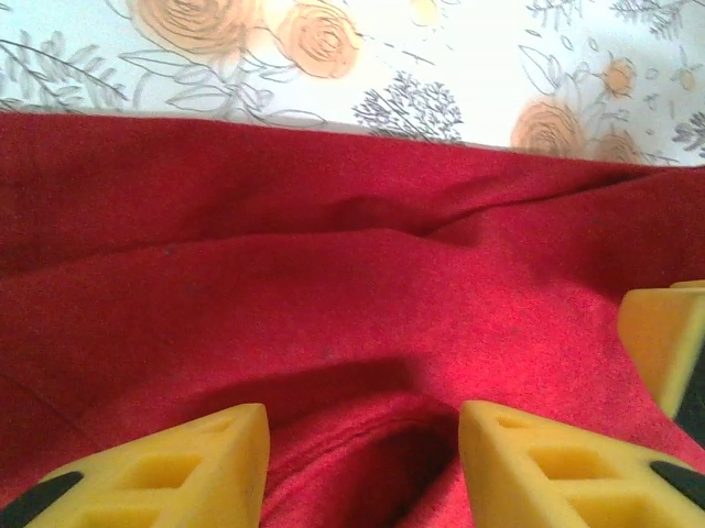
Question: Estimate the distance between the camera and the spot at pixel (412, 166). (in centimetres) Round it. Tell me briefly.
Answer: Somewhere near 15 centimetres.

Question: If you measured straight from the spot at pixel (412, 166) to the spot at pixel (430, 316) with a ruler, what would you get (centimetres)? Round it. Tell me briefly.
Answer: ~5 centimetres

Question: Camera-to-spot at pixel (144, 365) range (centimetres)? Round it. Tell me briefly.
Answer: 11 centimetres.

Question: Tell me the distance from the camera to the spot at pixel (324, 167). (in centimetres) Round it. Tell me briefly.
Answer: Somewhere near 14 centimetres.

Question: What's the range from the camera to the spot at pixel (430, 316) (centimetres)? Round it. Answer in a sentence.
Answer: It's about 14 centimetres away.

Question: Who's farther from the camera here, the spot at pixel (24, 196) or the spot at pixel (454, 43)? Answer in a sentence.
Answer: The spot at pixel (454, 43) is further away.

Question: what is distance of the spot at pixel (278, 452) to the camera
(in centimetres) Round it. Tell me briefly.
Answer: 11 centimetres from the camera.

